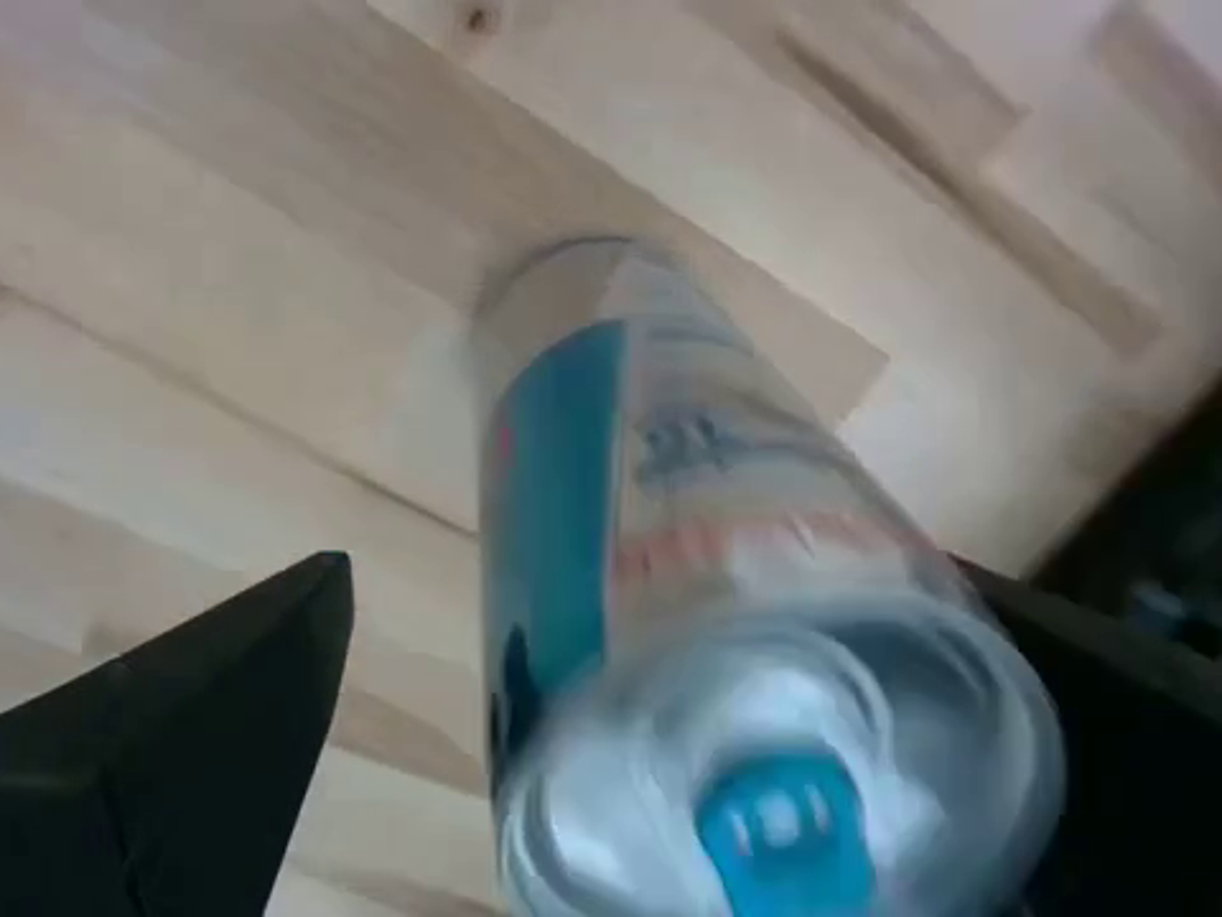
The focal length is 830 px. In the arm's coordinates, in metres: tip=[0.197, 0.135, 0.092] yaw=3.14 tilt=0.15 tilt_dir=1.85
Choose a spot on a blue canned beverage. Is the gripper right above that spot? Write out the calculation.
Blue canned beverage: at (777, 747)
Spot straight below the gripper: (642, 589)
Gap right in the picture ≈ 0.007 m
Gap up in the picture ≈ 0.011 m (measured in the arm's xy plane; from this camera angle, the point appears below the landing spot)
Picture right, in the arm's axes = (cos(yaw), sin(yaw)) = (cos(3.14), sin(3.14)) = (-1.000, 0.002)
Picture up, in the arm's axes = (-sin(yaw), cos(yaw)) = (-0.002, -1.000)
Move = gap right × picture right + gap up × picture up = 0.007 × (-1.000, 0.002) + 0.011 × (-0.002, -1.000) = (-0.007, -0.011) m
Target = tip + move = (0.197, 0.135) + (-0.007, -0.011) = (0.190, 0.124) m
Length of the move = √((-0.007)² + (-0.011)²) = 0.013 m
Lined up (within 0.02 m)? 0.013 < 0.02, so yes
